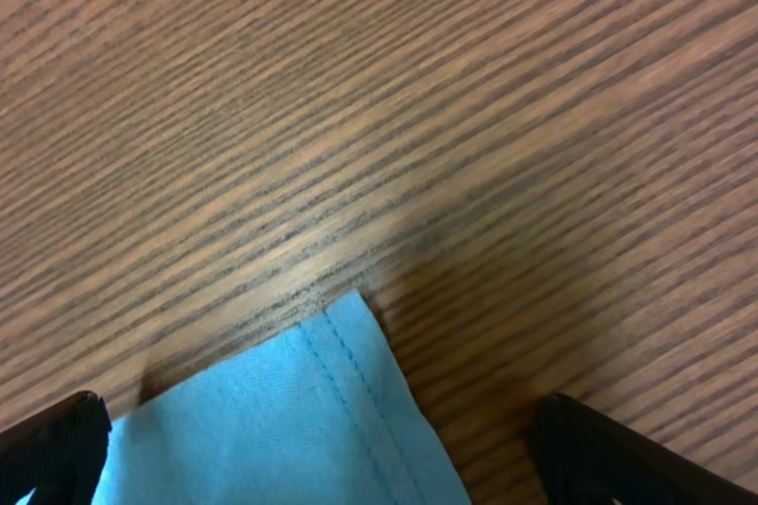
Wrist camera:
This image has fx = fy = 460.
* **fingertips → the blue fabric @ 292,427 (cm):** 1.3
